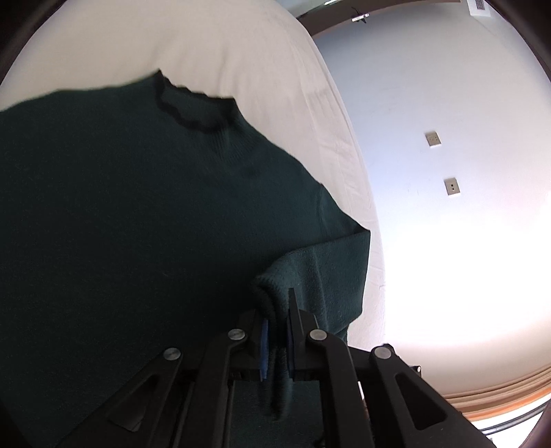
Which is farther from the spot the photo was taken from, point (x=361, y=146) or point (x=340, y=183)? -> point (x=361, y=146)
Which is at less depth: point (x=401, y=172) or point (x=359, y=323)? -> point (x=359, y=323)
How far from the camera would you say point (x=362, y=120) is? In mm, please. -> 1242
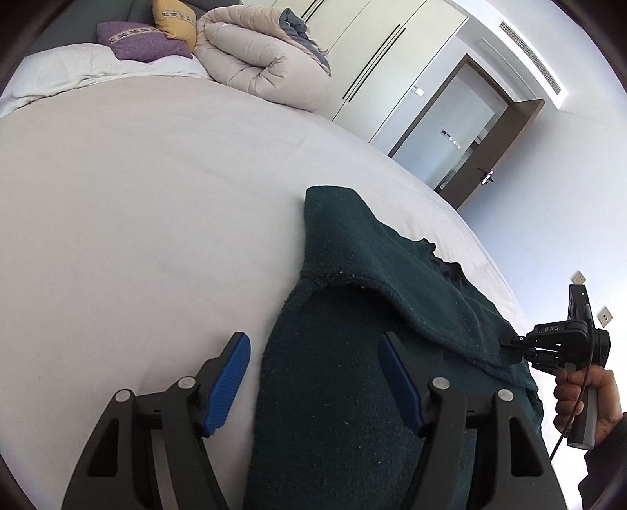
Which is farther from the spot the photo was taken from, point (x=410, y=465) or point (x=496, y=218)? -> point (x=496, y=218)
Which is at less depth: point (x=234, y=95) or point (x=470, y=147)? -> point (x=234, y=95)
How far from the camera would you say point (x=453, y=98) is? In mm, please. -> 2450
